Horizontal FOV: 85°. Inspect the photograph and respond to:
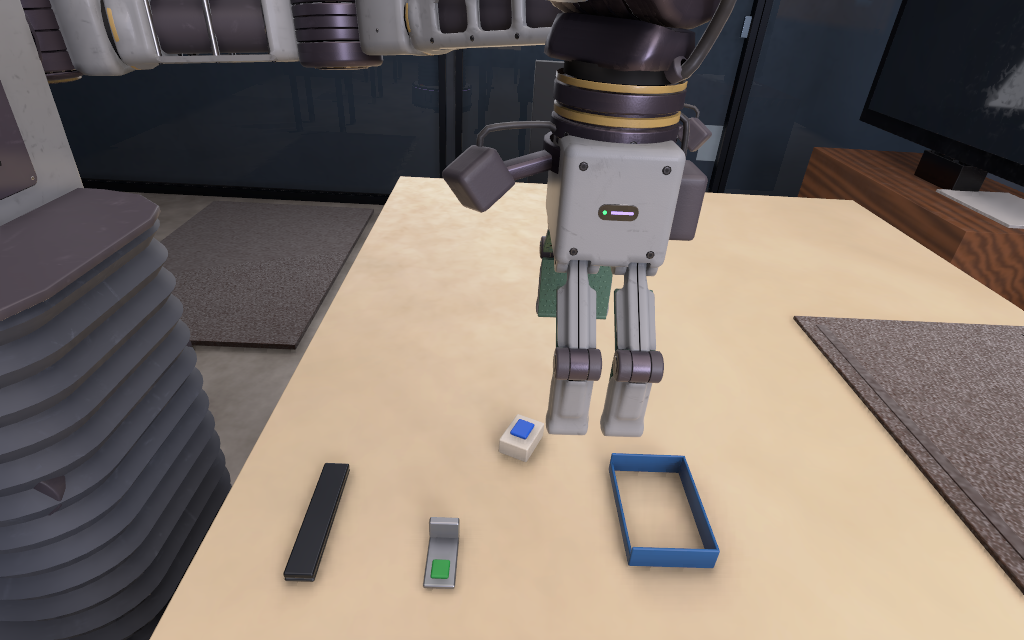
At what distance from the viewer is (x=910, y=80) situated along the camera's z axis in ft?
7.232

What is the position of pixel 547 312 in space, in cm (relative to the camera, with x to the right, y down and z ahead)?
(2.6, -0.5, 40.7)

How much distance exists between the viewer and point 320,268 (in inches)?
100.51

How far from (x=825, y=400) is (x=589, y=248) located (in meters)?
0.620

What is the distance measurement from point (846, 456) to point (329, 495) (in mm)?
579

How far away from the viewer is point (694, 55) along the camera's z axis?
241 mm

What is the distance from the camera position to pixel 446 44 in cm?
61.2

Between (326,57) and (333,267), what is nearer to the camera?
(326,57)

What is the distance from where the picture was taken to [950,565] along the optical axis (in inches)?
21.16

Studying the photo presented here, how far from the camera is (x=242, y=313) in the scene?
2191 millimetres

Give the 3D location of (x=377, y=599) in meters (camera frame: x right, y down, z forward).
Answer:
(-0.114, 0.236, 0.477)

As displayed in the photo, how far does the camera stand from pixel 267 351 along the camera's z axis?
2.034 m

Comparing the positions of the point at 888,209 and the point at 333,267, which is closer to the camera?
the point at 888,209

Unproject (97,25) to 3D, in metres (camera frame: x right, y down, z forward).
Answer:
(-0.469, -0.333, 0.638)

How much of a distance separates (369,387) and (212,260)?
2.217 meters

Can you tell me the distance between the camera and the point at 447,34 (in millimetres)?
604

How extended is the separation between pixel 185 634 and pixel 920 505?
2.330ft

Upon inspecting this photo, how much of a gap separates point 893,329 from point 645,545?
0.641 m

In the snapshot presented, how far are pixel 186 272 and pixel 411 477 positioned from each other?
2301 mm

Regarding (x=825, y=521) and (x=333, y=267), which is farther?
(x=333, y=267)

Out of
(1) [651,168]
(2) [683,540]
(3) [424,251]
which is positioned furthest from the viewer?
(3) [424,251]

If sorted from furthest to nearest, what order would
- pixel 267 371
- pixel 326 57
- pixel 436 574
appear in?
pixel 267 371 > pixel 326 57 > pixel 436 574

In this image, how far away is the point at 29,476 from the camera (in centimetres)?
50.1
